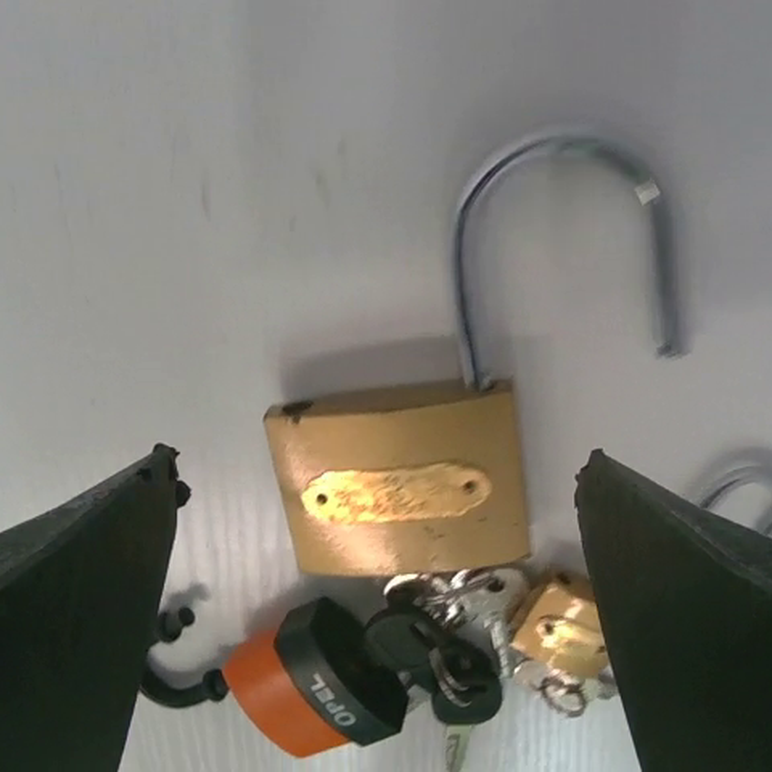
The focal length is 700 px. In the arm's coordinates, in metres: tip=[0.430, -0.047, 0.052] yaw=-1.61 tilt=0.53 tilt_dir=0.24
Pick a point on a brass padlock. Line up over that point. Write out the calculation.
Brass padlock: at (396, 459)
Going straight down, the gripper lands at: (394, 416)
Error right in the picture ≈ 0.000 m
Error up in the picture ≈ -0.011 m
Picture right, in the arm's axes = (cos(yaw), sin(yaw)) = (cos(-1.61), sin(-1.61)) = (-0.039, -0.999)
Picture up, in the arm's axes = (-sin(yaw), cos(yaw)) = (0.999, -0.039)
Move = error right × picture right + error up × picture up = 0.000 × (-0.039, -0.999) + (-0.011) × (0.999, -0.039) = (-0.011, 0.000) m
New position = tip + move = (0.430, -0.047) + (-0.011, 0.000) = (0.419, -0.047) m
Distance to move = √((-0.011)² + 0.000²) = 0.011 m
Lined up before the move (within 0.02 m)? 0.011 < 0.02, so yes
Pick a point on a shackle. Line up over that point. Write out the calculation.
Shackle: at (547, 143)
Going straight down, the gripper lands at: (394, 416)
Error right in the picture ≈ 0.033 m
Error up in the picture ≈ 0.063 m
Picture right, in the arm's axes = (cos(yaw), sin(yaw)) = (cos(-1.61), sin(-1.61)) = (-0.039, -0.999)
Picture up, in the arm's axes = (-sin(yaw), cos(yaw)) = (0.999, -0.039)
Move = error right × picture right + error up × picture up = 0.033 × (-0.039, -0.999) + 0.063 × (0.999, -0.039) = (0.062, -0.035) m
New position = tip + move = (0.430, -0.047) + (0.062, -0.035) = (0.492, -0.082) m
Distance to move = √(0.062² + (-0.035)²) = 0.071 m
Lined up before the move (within 0.02 m)? 0.071 ≥ 0.02, so no
